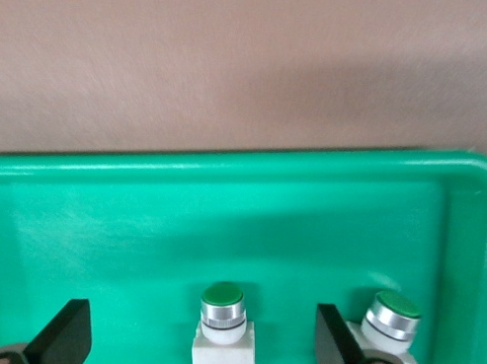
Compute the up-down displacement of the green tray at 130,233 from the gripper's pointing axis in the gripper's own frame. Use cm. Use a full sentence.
The up/down offset of the green tray at 130,233 from the tool axis, in the gripper frame, is 2.1 centimetres up.
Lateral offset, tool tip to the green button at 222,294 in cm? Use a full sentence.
Seen from the wrist camera, the green button at 222,294 is offset from the fingertips by 0.7 centimetres right.
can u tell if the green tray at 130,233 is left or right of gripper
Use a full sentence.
To grasp the green tray at 130,233, the jaws have to slide left.
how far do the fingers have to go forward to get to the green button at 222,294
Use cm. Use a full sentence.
In the gripper's forward direction, the gap from the tips to the green button at 222,294 measures 7.0 centimetres.
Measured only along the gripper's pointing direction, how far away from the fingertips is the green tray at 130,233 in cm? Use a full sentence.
Moving straight along its axis, the tool tip reaches the level of the green tray at 130,233 after 8.4 centimetres.
